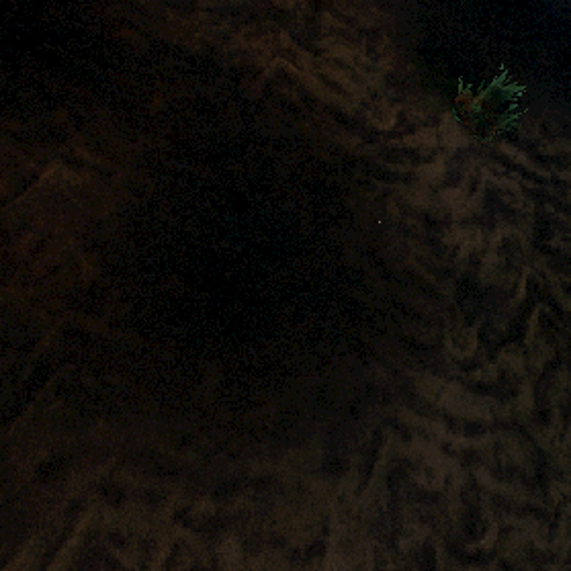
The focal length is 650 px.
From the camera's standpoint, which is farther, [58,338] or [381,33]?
[381,33]

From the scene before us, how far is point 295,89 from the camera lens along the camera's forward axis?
3.75 meters

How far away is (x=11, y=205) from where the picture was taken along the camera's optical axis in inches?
106

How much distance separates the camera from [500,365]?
12.6ft

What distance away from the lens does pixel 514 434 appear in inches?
147

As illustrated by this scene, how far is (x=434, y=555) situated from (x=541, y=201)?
96.7 inches

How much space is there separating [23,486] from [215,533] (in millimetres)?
763

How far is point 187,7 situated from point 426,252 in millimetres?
1981

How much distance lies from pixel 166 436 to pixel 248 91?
1901 mm

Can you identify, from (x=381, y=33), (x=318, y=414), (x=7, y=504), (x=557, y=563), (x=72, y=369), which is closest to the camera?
(x=7, y=504)

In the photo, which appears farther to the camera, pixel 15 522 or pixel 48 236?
pixel 48 236

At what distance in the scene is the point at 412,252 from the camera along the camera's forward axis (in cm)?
378

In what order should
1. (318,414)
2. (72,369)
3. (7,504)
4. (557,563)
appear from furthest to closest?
(557,563), (318,414), (72,369), (7,504)

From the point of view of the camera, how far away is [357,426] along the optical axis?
324cm

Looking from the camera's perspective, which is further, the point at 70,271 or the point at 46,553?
the point at 70,271

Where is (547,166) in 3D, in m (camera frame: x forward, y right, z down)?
(4.77, 1.83, -0.88)

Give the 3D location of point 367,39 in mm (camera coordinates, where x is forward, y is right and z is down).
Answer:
(4254, 546, -1670)

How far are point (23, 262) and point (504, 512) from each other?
2.54m

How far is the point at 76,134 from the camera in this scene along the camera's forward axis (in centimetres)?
297

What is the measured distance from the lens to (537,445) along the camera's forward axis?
3.78 metres

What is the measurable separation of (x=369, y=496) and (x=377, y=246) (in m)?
1.25

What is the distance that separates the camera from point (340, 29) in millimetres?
4144

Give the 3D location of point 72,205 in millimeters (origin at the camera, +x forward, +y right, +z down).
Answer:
(2863, -968, -369)
